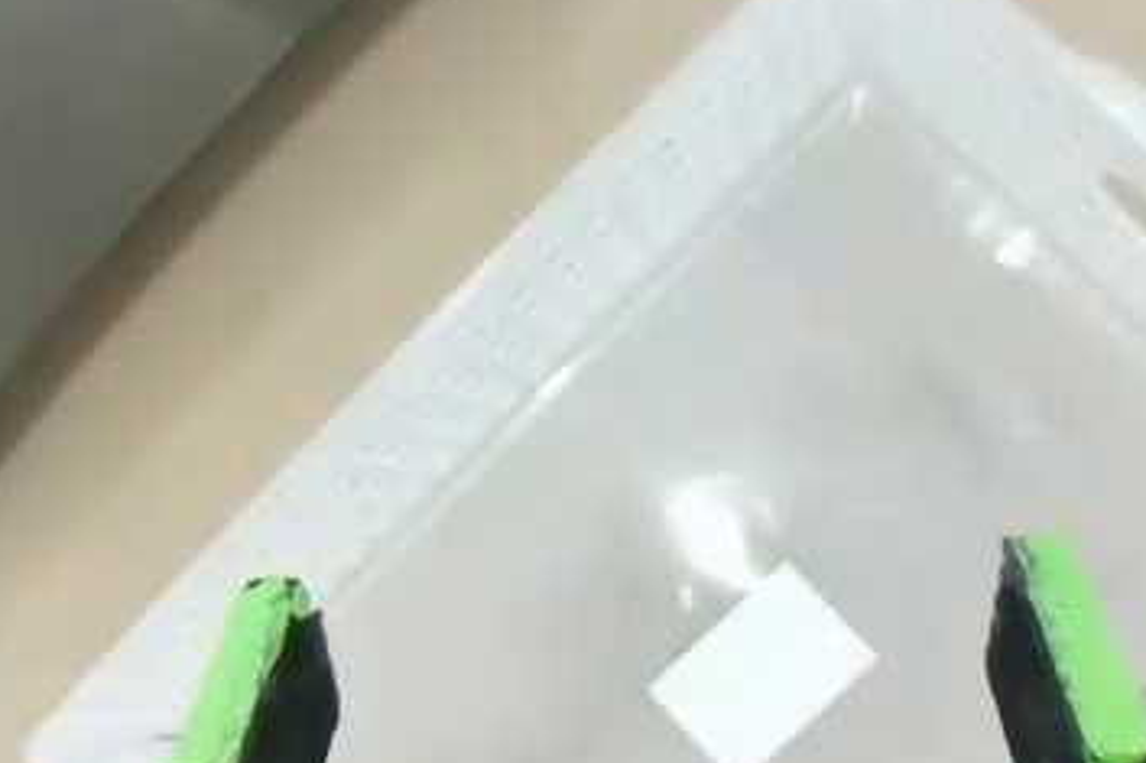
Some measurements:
- Would the small white paper slip at (780, 660) make it through a 0.03 m-wide passage?
- No
- Using depth, how far is the tray at (904, 290) from the small white paper slip at (780, 660)?
- 0.10 m
